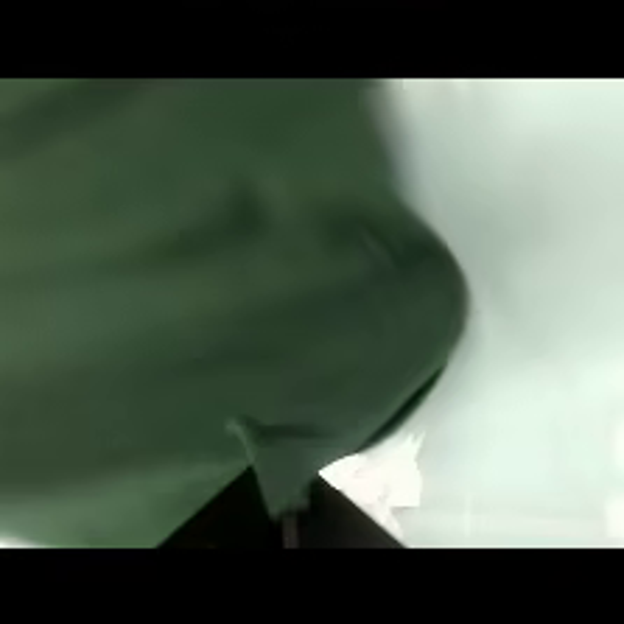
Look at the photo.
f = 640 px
Input: Tell me how far it is between the spot at (524,158) and the spot at (521,398). Measure in centimeters. Round it.
Output: 7
Input: At what distance from the camera does the spot at (451,144) appear, in centimeters? Round it.
Output: 17
Input: Report the depth value at the spot at (393,188). Measure in centimeters. Round it.
Output: 19
Input: Tell me the distance between the camera and the spot at (619,437). Measure in centimeters. Round it.
Output: 18
Input: Please tell me the depth of the spot at (521,398) as seen from the camera. Measure in centimeters. Round it.
Output: 19
Input: From this vantage point, how far off is the spot at (491,337), in centimeters? Round it.
Output: 18
Input: Where along the depth axis is the spot at (432,479), counting from the camera, in centimeters? Round it.
Output: 22
Input: How far away does the spot at (524,158) sit from the point where this was shot, in centimeters? Round it.
Output: 16
